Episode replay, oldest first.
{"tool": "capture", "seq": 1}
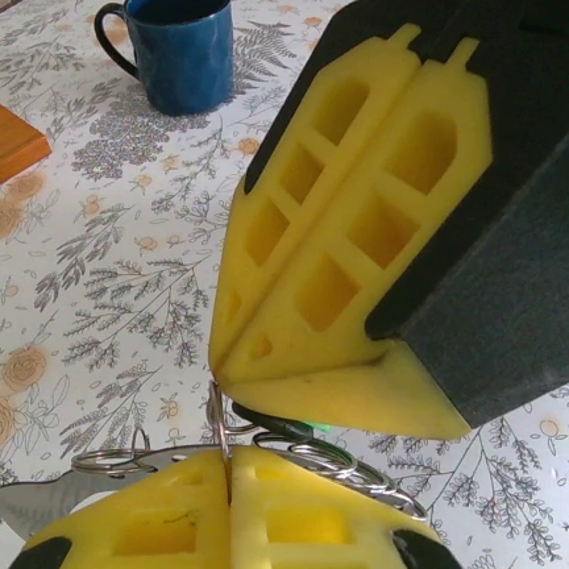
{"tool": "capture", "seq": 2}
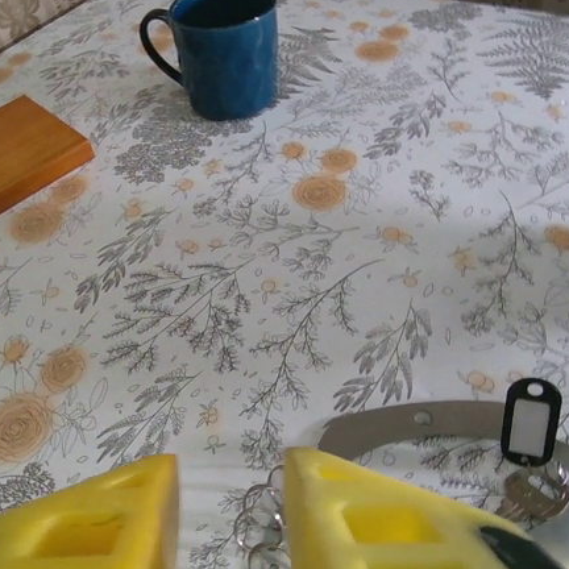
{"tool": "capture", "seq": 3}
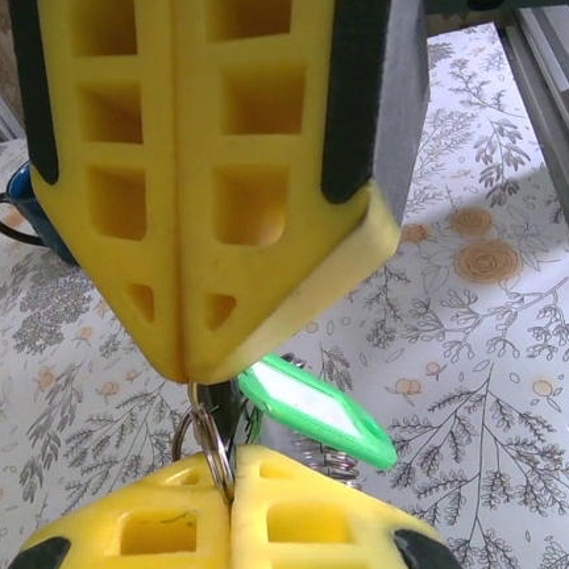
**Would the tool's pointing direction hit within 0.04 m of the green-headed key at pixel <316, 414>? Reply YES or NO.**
YES

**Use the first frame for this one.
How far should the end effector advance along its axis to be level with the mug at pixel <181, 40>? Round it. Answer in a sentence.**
Along where the gripper points, the separation between its tips and the mug at pixel <181, 40> is 0.37 m.

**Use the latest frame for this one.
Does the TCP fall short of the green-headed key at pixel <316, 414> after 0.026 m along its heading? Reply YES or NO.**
NO

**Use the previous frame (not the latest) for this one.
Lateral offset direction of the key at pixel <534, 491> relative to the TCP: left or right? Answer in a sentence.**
To center on the key at pixel <534, 491>, the arm must translate right.

